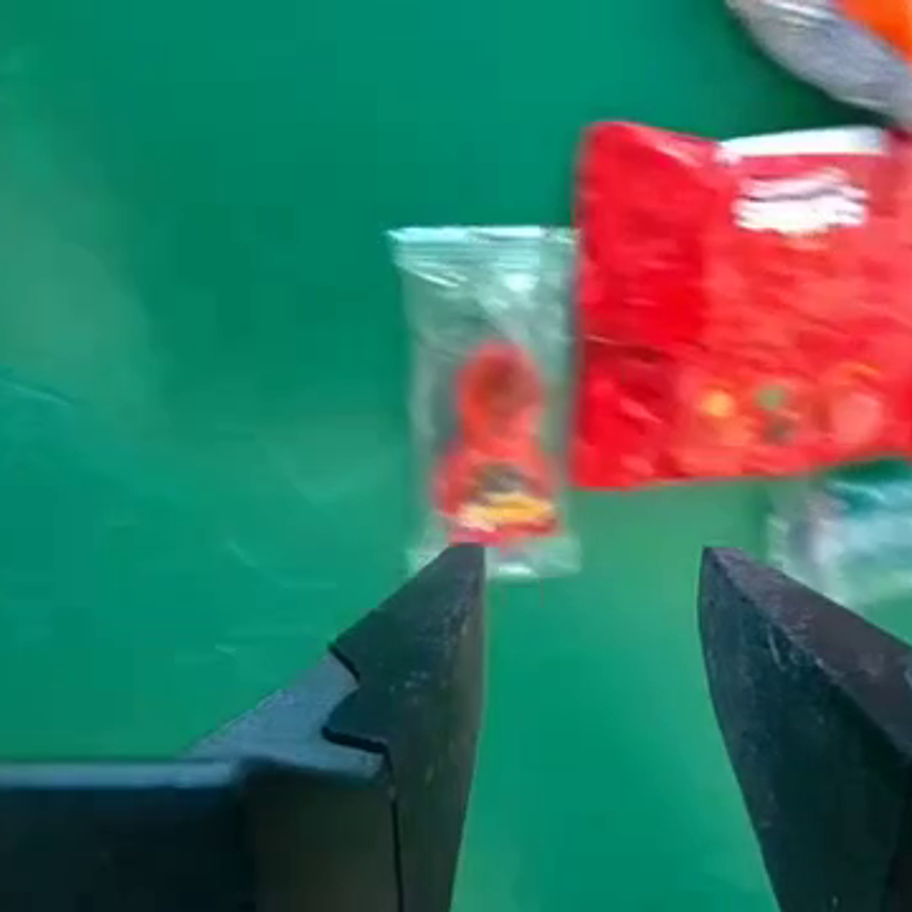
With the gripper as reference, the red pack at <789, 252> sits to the right.
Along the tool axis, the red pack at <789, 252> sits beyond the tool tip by 81 mm.
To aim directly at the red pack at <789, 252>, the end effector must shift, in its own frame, up.
